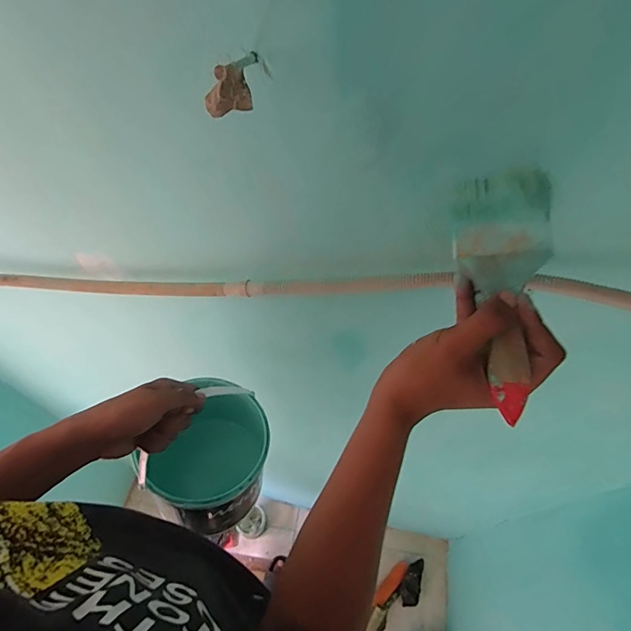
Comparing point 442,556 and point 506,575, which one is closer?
point 506,575

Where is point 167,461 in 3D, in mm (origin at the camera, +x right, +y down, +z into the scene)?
(-286, 281, 808)

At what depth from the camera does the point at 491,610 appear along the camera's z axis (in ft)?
5.65

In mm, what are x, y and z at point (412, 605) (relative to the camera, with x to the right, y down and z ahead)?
(424, 1270, 1835)

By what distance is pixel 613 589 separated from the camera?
4.365 ft

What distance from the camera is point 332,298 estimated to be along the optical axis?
1.00 meters

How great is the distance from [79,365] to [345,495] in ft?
2.99

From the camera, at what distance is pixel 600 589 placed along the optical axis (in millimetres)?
1370

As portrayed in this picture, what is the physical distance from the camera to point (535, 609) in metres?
1.54

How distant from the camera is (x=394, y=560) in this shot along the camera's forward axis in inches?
74.48

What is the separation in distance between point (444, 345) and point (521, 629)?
1834 millimetres

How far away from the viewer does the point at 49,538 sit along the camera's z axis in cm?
29.7

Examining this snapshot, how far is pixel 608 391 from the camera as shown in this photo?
1261 mm

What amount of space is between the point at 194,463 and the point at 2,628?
636 mm

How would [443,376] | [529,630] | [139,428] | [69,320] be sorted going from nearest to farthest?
[443,376], [139,428], [69,320], [529,630]

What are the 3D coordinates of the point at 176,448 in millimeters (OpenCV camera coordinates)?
(-271, 258, 815)

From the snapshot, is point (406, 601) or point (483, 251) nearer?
point (483, 251)

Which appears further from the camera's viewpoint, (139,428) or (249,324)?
(249,324)

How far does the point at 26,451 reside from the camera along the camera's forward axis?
0.39 meters

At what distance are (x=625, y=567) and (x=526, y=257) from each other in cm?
158.1

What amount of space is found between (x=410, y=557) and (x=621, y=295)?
1.88 meters

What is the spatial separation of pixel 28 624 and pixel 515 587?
1.97 m

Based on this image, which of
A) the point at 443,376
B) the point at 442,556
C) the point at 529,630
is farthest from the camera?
the point at 442,556
